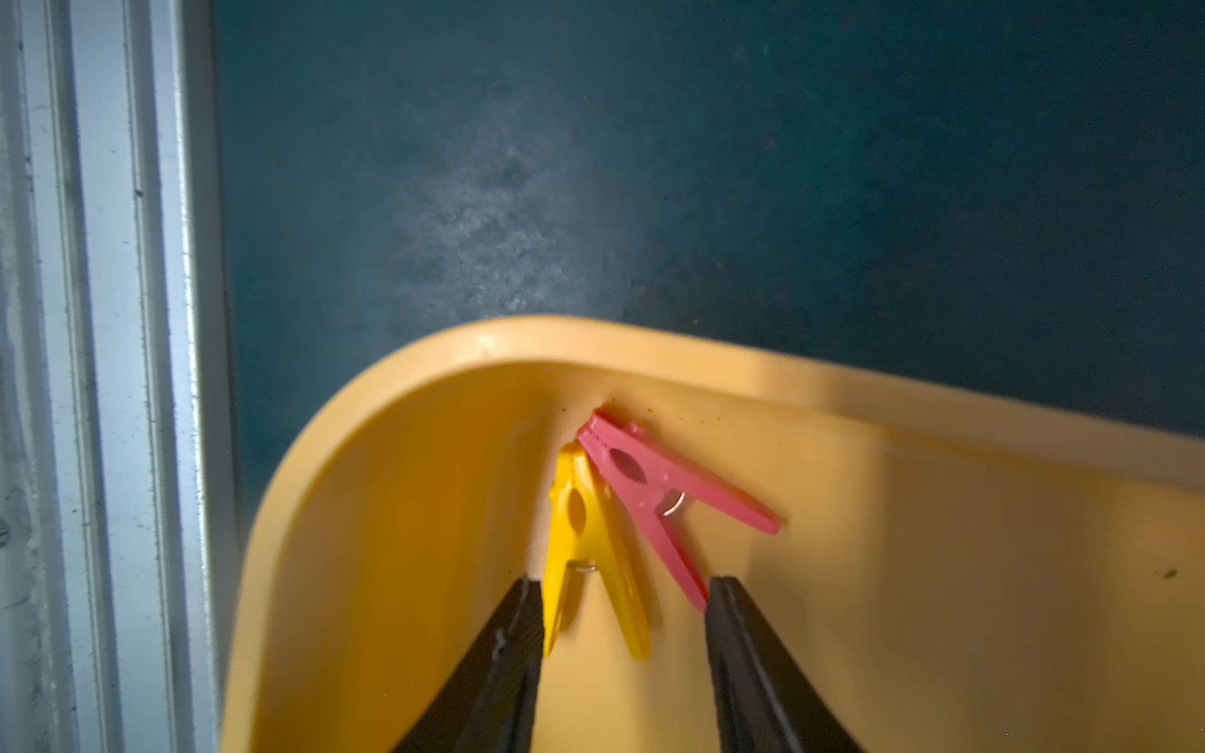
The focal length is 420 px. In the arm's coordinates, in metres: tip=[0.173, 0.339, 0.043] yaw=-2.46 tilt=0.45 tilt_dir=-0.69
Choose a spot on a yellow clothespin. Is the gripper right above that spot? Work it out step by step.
Yellow clothespin: at (588, 548)
Where the gripper would land: (631, 550)
Gap right in the image ≈ -0.013 m
Gap up in the image ≈ 0.001 m
Image right, in the arm's axes = (cos(yaw), sin(yaw)) = (cos(-2.46), sin(-2.46)) = (-0.777, -0.630)
Image up, in the arm's axes = (-sin(yaw), cos(yaw)) = (0.630, -0.777)
Move = gap right × image right + gap up × image up = -0.013 × (-0.777, -0.630) + 0.001 × (0.630, -0.777) = (0.011, 0.007) m
Goal = tip + move = (0.173, 0.339) + (0.011, 0.007) = (0.184, 0.346) m
Distance to move = √(0.011² + 0.007²) = 0.013 m
Lined up (within 0.02 m)? 0.013 < 0.02, so yes
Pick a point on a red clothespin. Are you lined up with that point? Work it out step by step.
Red clothespin: at (659, 496)
Where the gripper would land: (631, 550)
Gap right in the image ≈ 0.008 m
Gap up in the image ≈ 0.016 m
Image right, in the arm's axes = (cos(yaw), sin(yaw)) = (cos(-2.46), sin(-2.46)) = (-0.777, -0.630)
Image up, in the arm's axes = (-sin(yaw), cos(yaw)) = (0.630, -0.777)
Move = gap right × image right + gap up × image up = 0.008 × (-0.777, -0.630) + 0.016 × (0.630, -0.777) = (0.004, -0.017) m
Goal = tip + move = (0.173, 0.339) + (0.004, -0.017) = (0.177, 0.322) m
Distance to move = √(0.004² + (-0.017)²) = 0.017 m
Lined up (within 0.02 m)? 0.017 < 0.02, so yes
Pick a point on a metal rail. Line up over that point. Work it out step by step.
Metal rail: at (117, 391)
Where the gripper would land: (631, 550)
Gap right in the image ≈ -0.181 m
Gap up in the image ≈ 0.042 m
Image right, in the arm's axes = (cos(yaw), sin(yaw)) = (cos(-2.46), sin(-2.46)) = (-0.777, -0.630)
Image up, in the arm's axes = (-sin(yaw), cos(yaw)) = (0.630, -0.777)
Move = gap right × image right + gap up × image up = -0.181 × (-0.777, -0.630) + 0.042 × (0.630, -0.777) = (0.167, 0.081) m
Goal = tip + move = (0.173, 0.339) + (0.167, 0.081) = (0.340, 0.420) m
Distance to move = √(0.167² + 0.081²) = 0.186 m
Lined up already (within 0.02 m)? 0.186 ≥ 0.02, so no
